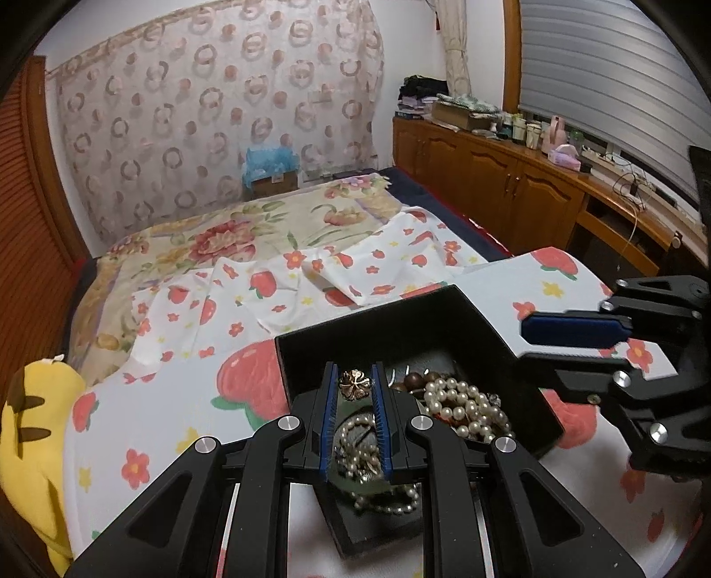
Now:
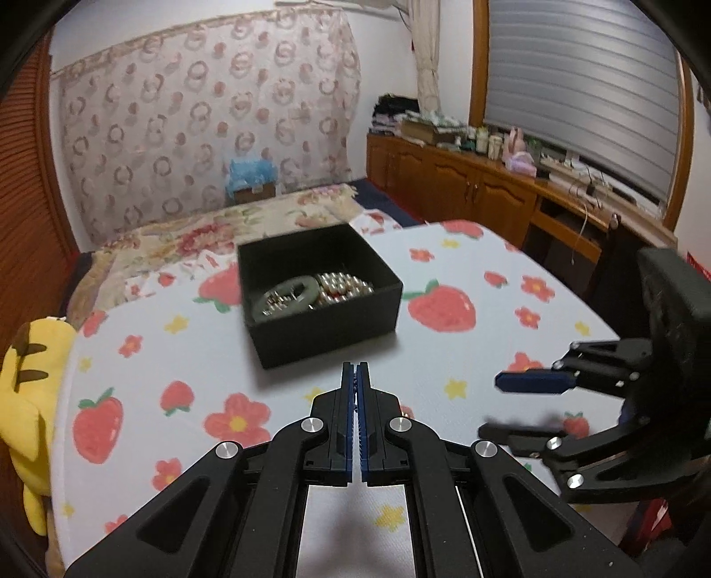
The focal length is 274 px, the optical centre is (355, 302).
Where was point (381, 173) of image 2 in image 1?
[410, 159]
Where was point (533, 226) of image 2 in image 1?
[578, 225]
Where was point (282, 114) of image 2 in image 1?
[301, 98]
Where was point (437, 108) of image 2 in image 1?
[468, 91]
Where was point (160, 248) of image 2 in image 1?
[172, 251]
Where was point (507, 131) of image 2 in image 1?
[545, 120]
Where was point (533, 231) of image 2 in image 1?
[578, 231]
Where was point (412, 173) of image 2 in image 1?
[445, 161]
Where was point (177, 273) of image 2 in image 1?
[191, 286]
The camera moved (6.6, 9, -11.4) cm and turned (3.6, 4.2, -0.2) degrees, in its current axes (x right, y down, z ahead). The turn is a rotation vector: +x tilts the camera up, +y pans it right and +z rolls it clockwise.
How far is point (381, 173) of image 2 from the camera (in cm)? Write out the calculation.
In image 1: (410, 159)
Lens distortion: too large to triangulate
Estimated depth ≈ 205.9 cm
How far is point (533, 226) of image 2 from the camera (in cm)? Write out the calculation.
In image 1: (578, 225)
Lens distortion: too large to triangulate
Estimated depth ≈ 110.6 cm
